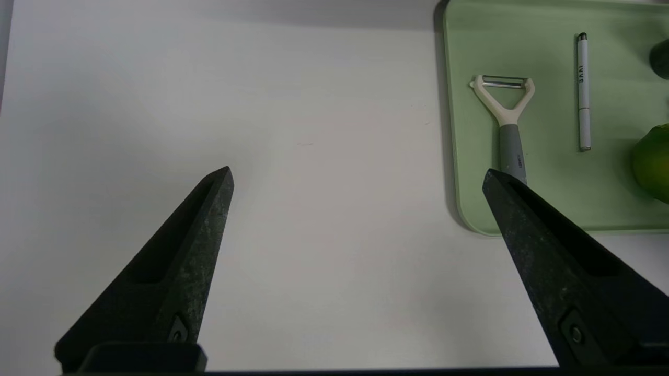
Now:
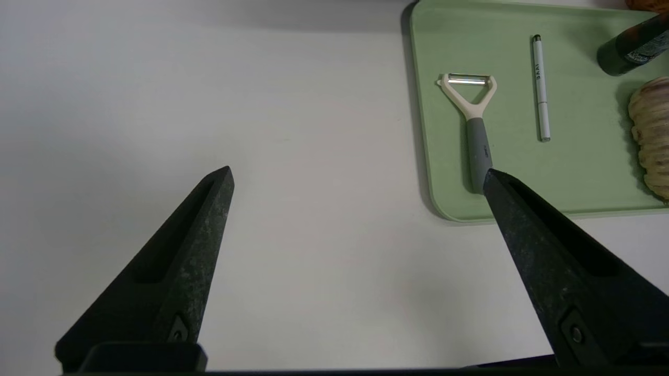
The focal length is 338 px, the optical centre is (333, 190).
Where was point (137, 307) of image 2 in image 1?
on the gripper
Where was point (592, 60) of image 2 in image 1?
[644, 61]
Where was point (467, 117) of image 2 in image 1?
[500, 123]
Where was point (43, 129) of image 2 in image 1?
[66, 126]
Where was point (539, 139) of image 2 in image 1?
[578, 148]
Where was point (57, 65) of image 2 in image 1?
[80, 60]
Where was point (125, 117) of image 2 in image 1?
[146, 115]
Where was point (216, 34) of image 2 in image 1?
[239, 30]
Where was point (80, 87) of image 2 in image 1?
[103, 83]
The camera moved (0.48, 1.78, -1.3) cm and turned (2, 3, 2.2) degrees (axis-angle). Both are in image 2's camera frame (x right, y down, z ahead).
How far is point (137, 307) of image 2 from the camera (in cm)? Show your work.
Match in image 1: it moves with the camera, so can't triangulate
Depth by eye ~ 6.8 cm
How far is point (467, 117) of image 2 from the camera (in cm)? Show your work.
Match in image 1: (500, 123)
Lens distortion: small
Without the rotation = (500, 123) rotated by (-2, -3, -2.2) degrees = (475, 131)
Disparity in y = 131 - 117 = 14 px
Pixels from centre = 131 - 190 = -59 px
Depth = (focal length * move down - pixels from centre * move ahead) / disparity = (338 * 1.78 - (-59) * (-1.3)) / 14 = (601.64 - 76.7) / 14 = 524.94 / 14 = 37.5 cm
